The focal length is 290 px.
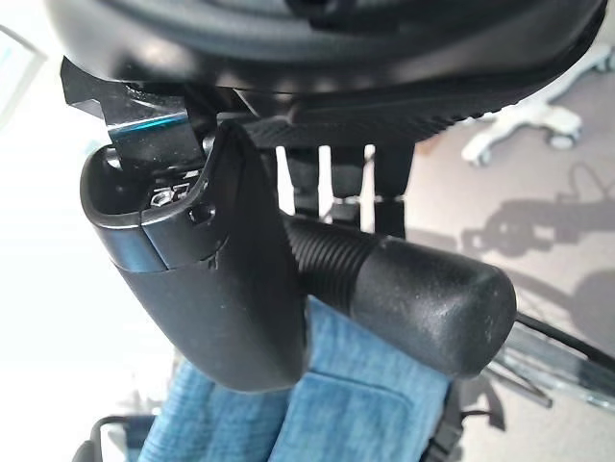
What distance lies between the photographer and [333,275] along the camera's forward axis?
88 mm

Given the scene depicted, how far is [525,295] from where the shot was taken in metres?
0.663

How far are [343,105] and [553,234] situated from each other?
2.711ft

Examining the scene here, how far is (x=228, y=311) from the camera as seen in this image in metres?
0.065

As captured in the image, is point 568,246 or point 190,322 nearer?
point 190,322

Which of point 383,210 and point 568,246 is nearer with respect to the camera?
point 383,210

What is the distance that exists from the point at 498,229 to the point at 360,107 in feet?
2.808

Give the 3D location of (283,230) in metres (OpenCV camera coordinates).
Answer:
(-0.006, -0.002, 0.076)

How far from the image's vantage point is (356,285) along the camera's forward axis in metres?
0.083

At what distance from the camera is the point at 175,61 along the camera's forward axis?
47 millimetres

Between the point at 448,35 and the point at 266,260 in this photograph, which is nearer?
the point at 448,35

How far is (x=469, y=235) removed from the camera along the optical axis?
815mm

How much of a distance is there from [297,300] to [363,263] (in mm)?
22

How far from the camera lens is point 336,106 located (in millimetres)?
62

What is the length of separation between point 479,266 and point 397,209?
0.061 m

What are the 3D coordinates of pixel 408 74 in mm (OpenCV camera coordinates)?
(19, -31, 55)

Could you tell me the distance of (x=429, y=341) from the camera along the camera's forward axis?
7.0cm

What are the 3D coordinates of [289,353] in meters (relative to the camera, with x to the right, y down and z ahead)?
(-0.005, 0.032, 0.081)

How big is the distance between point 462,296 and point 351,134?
4.8cm

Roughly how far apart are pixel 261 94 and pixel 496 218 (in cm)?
89.0

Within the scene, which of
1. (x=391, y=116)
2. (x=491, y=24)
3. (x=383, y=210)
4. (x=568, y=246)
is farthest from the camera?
(x=568, y=246)

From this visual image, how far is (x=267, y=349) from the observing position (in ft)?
0.247

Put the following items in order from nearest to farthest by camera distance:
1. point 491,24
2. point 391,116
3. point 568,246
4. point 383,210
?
point 491,24, point 391,116, point 383,210, point 568,246
